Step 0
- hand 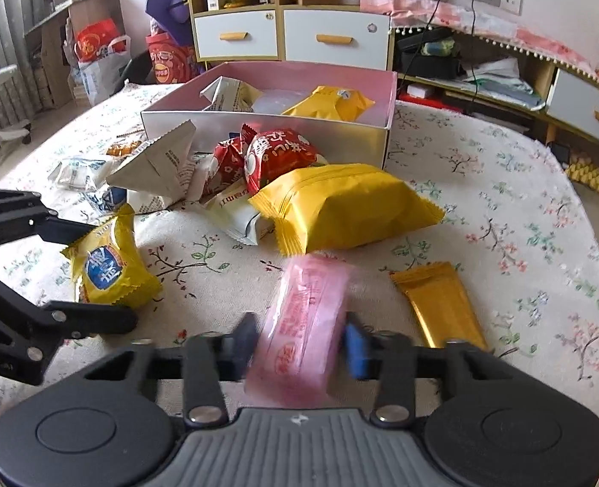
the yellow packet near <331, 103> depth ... 0.27 m
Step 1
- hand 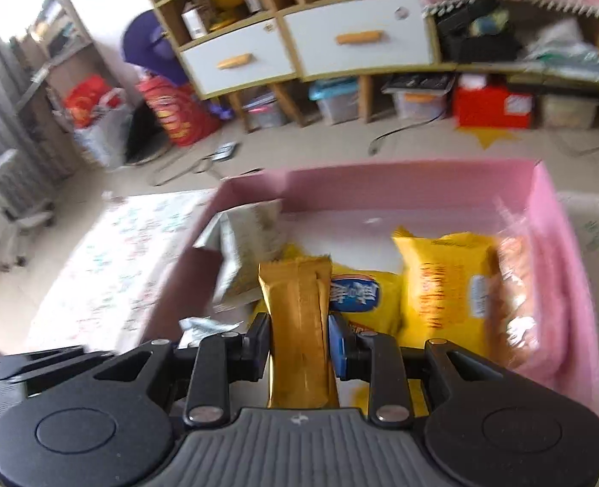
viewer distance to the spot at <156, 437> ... 0.05 m
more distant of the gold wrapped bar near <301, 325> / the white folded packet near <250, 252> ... The white folded packet
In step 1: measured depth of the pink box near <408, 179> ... 0.23 m
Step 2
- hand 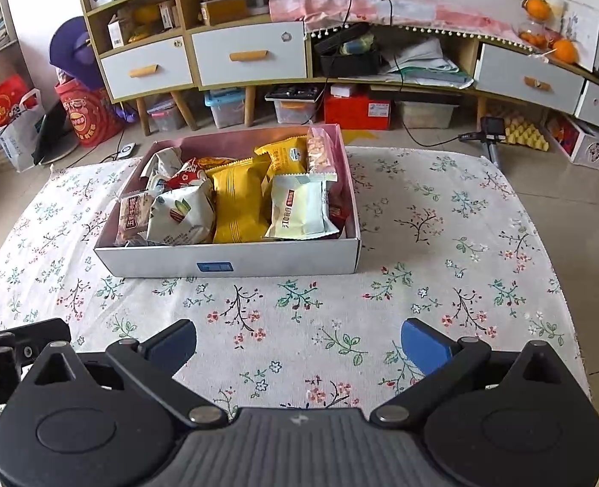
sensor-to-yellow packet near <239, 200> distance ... 0.28 m
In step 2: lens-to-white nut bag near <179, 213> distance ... 0.27 m
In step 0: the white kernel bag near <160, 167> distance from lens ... 0.21 m
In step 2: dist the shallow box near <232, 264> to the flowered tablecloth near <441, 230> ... 0.22 m
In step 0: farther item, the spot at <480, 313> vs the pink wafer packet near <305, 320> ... The spot at <480, 313>
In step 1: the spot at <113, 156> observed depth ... 1.39 m
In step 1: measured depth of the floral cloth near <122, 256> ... 0.34 m
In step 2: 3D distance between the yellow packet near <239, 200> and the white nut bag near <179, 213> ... 0.06 m
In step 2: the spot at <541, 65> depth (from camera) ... 0.70 m
